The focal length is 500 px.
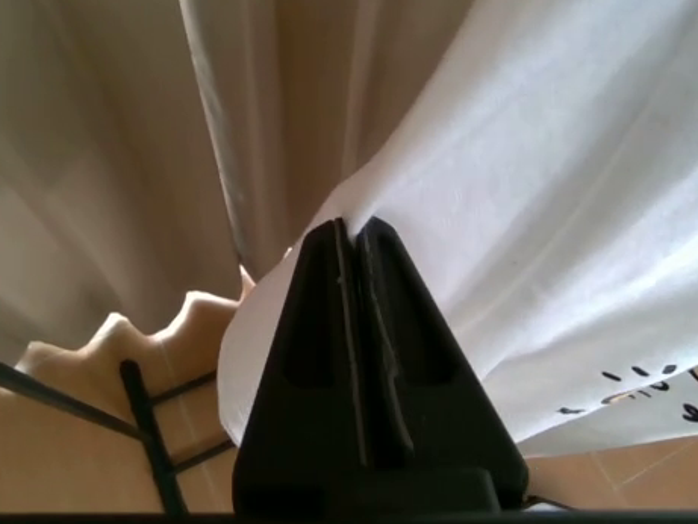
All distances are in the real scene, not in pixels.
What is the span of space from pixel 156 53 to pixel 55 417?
95.7 centimetres

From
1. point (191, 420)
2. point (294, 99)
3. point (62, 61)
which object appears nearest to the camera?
point (62, 61)

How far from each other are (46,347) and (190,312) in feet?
1.194

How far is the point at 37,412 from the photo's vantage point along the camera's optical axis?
1124 millimetres

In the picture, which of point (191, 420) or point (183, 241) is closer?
point (183, 241)

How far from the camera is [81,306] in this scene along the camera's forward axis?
1.053 m

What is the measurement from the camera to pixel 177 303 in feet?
3.953

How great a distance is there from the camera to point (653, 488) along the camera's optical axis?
1183 mm

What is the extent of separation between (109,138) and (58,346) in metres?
0.722

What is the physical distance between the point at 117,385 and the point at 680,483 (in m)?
1.343

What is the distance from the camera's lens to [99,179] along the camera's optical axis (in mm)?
691

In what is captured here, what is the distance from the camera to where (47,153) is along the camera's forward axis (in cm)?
59.3

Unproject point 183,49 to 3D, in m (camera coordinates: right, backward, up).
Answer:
(-0.195, -0.565, 0.252)

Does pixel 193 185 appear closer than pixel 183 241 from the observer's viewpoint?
Yes

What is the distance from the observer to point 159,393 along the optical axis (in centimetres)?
115.8

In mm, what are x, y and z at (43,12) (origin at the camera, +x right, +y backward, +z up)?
(-307, -468, 251)

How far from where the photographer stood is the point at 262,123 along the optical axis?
741 millimetres

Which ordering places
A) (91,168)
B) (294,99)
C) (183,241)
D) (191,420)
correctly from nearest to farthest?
(91,168)
(294,99)
(183,241)
(191,420)

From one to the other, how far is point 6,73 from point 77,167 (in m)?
0.171

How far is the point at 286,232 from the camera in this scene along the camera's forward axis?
3.846 feet

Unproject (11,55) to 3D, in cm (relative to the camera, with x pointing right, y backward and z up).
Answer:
(-34.7, -47.6, 21.3)

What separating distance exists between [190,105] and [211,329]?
0.724m

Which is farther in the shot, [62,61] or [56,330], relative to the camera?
[56,330]
